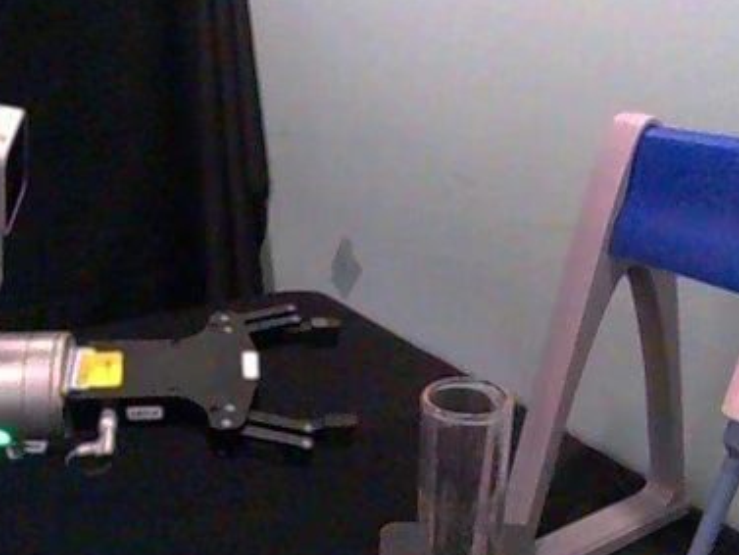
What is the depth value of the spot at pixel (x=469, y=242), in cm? The camera is 70.5 cm from the spot at pixel (x=469, y=242).
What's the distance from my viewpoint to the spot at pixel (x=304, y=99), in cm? 91.8 cm or so.
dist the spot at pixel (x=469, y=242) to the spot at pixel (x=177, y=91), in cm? Roughly 49.6 cm in a straight line.
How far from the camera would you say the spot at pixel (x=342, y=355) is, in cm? About 77.9 cm.
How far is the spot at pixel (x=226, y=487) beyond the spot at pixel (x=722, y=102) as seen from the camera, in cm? Around 9.2 cm, I think.
